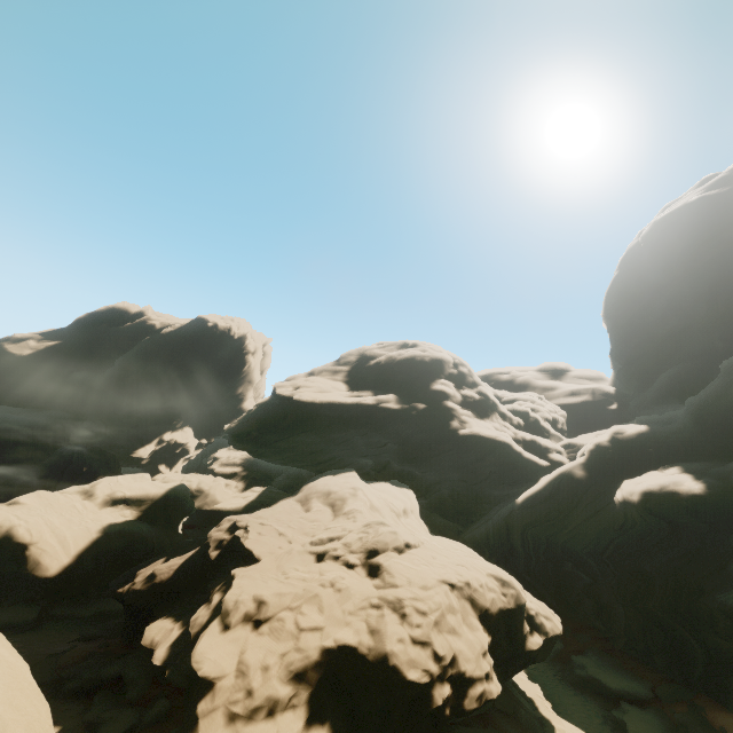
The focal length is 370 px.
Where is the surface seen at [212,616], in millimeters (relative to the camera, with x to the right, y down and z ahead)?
(-5796, 9415, 13789)

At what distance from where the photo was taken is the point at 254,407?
34.8m

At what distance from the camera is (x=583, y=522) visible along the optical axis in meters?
28.6

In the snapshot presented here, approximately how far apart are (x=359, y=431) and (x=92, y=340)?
187ft

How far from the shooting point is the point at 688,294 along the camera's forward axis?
4788 centimetres

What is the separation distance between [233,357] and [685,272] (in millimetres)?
68022

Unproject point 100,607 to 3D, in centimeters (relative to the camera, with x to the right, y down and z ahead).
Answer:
(-1731, 1567, 2383)

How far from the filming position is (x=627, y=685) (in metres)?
21.9

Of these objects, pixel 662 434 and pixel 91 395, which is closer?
pixel 662 434

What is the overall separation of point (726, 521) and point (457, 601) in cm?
1825

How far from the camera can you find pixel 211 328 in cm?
6162

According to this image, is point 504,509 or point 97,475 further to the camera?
point 97,475

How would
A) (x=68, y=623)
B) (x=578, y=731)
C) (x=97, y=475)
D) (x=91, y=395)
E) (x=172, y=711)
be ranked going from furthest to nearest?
(x=91, y=395)
(x=97, y=475)
(x=68, y=623)
(x=578, y=731)
(x=172, y=711)

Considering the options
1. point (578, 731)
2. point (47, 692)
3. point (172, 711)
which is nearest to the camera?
point (172, 711)

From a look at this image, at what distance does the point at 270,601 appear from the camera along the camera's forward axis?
46.2 ft

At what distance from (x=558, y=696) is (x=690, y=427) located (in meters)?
22.2

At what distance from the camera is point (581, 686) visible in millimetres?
23109

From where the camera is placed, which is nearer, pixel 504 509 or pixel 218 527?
pixel 218 527

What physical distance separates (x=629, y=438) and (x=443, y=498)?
793 inches

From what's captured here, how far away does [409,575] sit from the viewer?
15734 millimetres

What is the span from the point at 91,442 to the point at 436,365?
4737 centimetres

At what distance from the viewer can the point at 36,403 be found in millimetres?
55625

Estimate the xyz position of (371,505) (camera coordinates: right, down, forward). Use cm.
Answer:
(32, 876, 2306)
